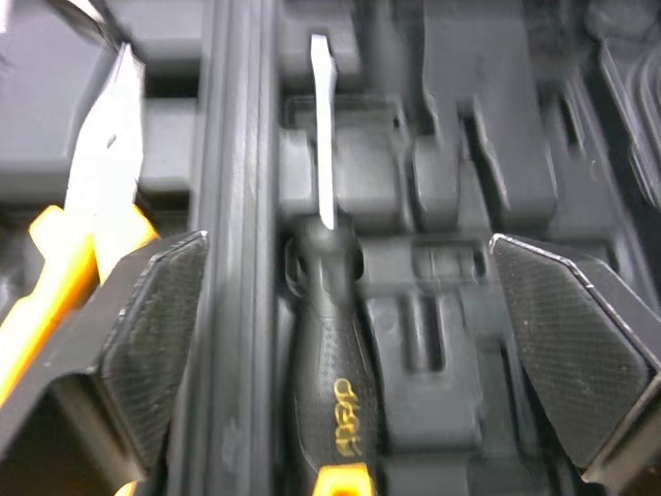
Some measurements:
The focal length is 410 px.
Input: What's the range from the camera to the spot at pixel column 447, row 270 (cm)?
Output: 13.0 cm or so.
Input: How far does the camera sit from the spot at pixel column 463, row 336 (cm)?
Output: 12.3 cm.
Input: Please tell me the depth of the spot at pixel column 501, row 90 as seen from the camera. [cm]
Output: Maybe 14.7 cm.
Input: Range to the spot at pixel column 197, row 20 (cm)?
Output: The spot at pixel column 197, row 20 sits about 13.8 cm away.
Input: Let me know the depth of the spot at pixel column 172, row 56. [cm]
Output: About 13.5 cm.
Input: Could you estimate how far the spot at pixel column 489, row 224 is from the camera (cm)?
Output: About 13.4 cm from the camera.
